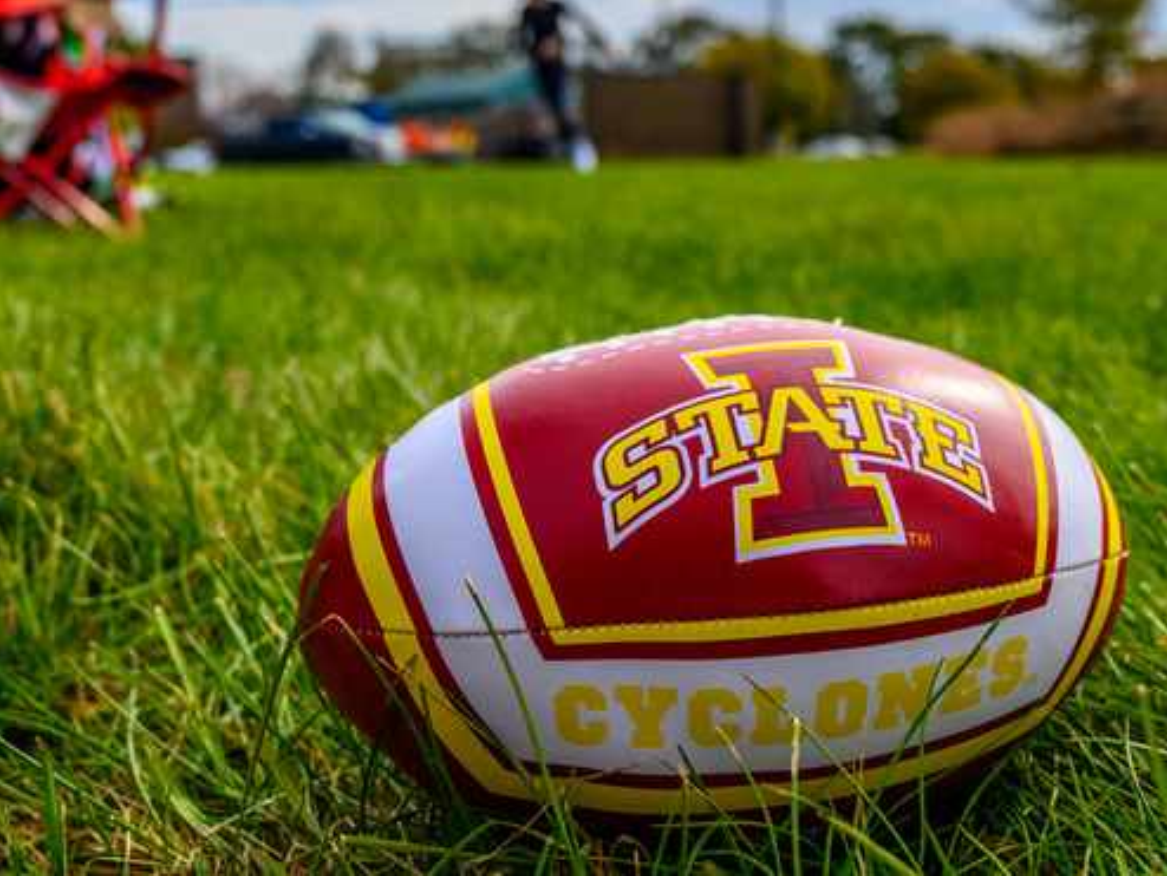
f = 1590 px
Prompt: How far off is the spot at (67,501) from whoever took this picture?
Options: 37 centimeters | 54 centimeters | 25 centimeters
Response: 54 centimeters

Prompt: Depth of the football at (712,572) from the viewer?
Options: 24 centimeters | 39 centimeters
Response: 39 centimeters

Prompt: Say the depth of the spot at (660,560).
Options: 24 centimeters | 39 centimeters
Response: 39 centimeters

